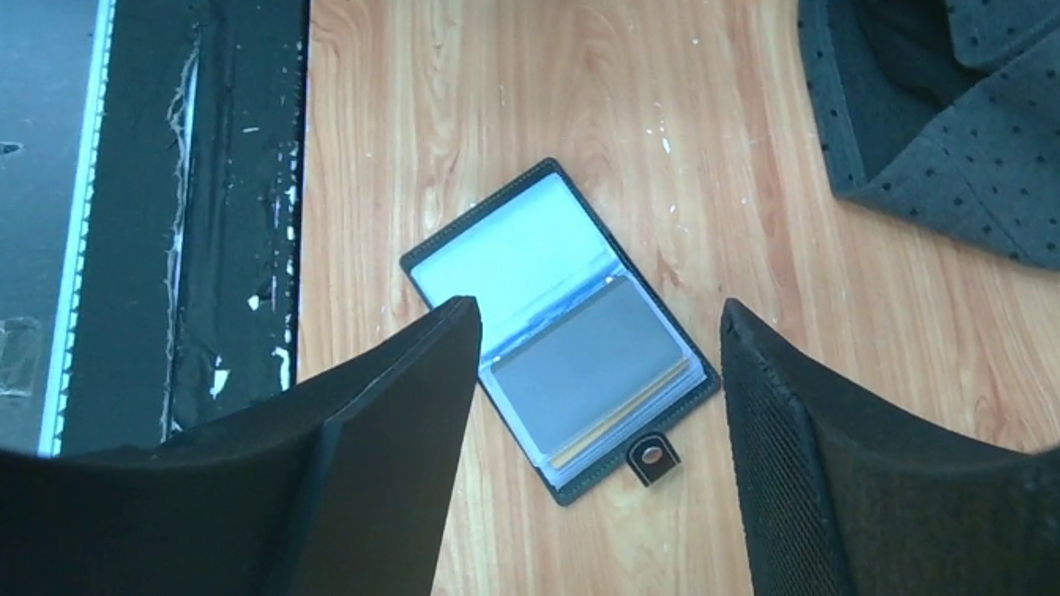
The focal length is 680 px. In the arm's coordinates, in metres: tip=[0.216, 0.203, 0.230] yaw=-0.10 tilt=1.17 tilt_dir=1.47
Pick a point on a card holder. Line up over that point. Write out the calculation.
Card holder: pixel (595, 372)
Spot straight below the gripper: (601, 384)
Error right in the image: about -0.003 m
Error up in the image: about 0.006 m
Image right, in the arm's axes = (cos(yaw), sin(yaw)) = (cos(-0.10), sin(-0.10)) = (0.995, -0.100)
Image up, in the arm's axes = (-sin(yaw), cos(yaw)) = (0.100, 0.995)
Move = error right * image right + error up * image up = -0.003 * (0.995, -0.100) + 0.006 * (0.100, 0.995) = (-0.002, 0.006) m
New position = tip + move = (0.216, 0.203) + (-0.002, 0.006) = (0.214, 0.209) m
Length of the move = sqrt((-0.002)^2 + 0.006^2) = 0.006 m
Already lined up (within 0.02 m)? 0.006 < 0.02, so yes
